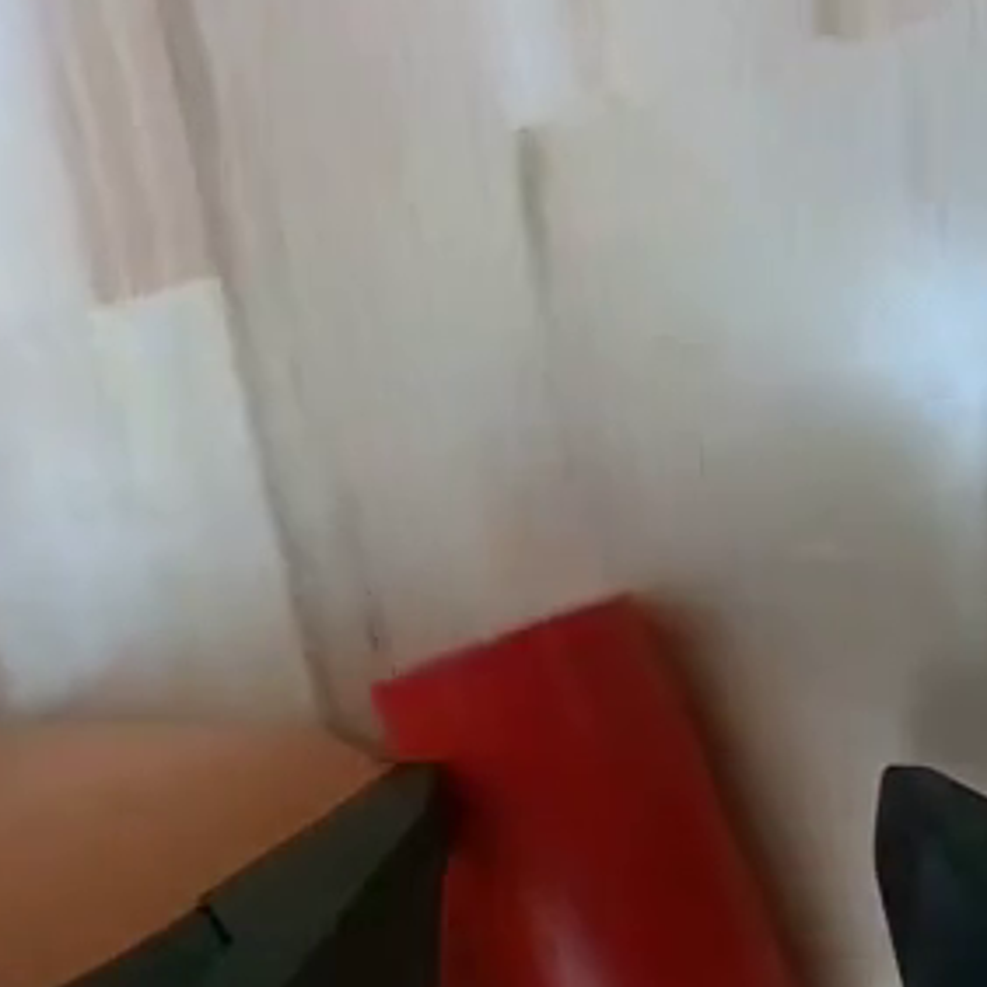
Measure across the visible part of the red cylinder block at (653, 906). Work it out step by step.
Real size ≈ 2.8 cm
Edge pixels: (488, 971), (746, 871)
Size in the image = sqrt((746 - 488)^2 + (971 - 871)^2) = 277 px
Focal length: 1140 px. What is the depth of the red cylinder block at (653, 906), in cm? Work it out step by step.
Depth = focal length * real size / size in the image = 1140 * 2.8 / 277 = 11.5 cm
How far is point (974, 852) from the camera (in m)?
0.086
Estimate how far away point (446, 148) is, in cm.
12.3
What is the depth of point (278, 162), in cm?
13.3
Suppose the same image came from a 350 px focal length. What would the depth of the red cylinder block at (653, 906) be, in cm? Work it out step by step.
Depth = focal length * real size / size in the image = 350 * 2.8 / 277 = 3.5 cm
